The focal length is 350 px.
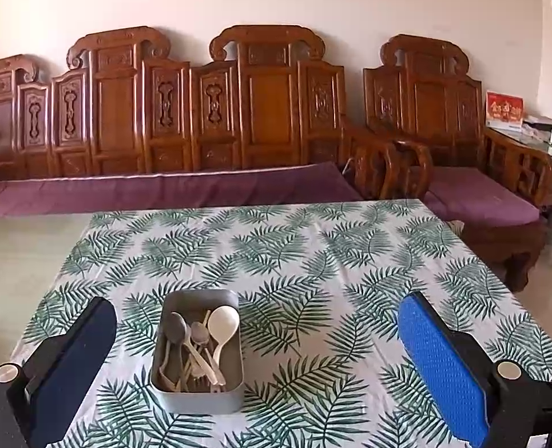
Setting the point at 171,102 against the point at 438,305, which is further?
the point at 171,102

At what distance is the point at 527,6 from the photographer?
1405 millimetres

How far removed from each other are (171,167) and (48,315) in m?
1.067

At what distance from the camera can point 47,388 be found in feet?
0.217

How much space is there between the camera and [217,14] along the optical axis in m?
1.365

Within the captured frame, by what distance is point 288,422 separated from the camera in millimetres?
412

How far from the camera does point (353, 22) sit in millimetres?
1435

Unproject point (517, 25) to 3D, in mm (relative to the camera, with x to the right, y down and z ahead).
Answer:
(1450, -1125, 1459)

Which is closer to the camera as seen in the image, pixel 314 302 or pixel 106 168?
pixel 314 302

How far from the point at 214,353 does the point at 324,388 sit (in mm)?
168

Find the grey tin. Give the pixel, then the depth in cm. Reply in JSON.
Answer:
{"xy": [196, 399], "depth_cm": 39.6}

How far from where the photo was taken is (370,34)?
1.467 meters

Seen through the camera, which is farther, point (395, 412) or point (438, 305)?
point (438, 305)

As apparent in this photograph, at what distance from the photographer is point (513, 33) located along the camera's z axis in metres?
1.480

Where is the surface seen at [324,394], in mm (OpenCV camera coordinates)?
(70, 241, 452)

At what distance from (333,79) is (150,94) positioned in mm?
836

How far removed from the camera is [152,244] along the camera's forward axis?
78.2 centimetres

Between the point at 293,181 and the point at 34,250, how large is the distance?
3.262 ft
